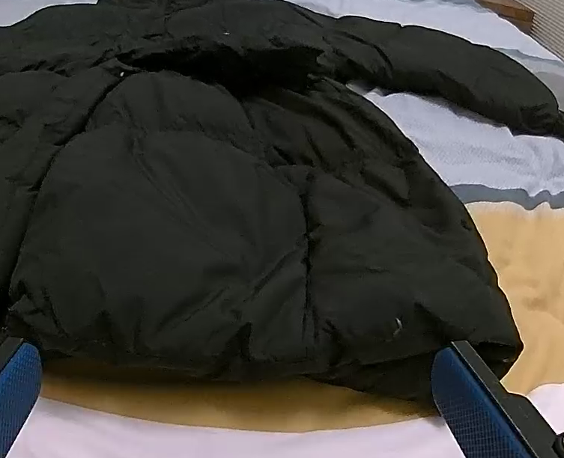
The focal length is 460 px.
Point (439, 236) — depth? 281 mm
Kindly provide the distance between point (304, 94) and point (377, 30). 247 mm
Estimate the camera's range to point (304, 94). 395 mm
Pick the farther one: point (377, 30) or point (241, 318). point (377, 30)
Measure how much further back point (515, 373) is relative to point (273, 433). 36 mm
What is the true 3D distance from point (472, 446) to point (241, 318)? 138 mm
Distance of point (472, 446) from the lens? 86 mm
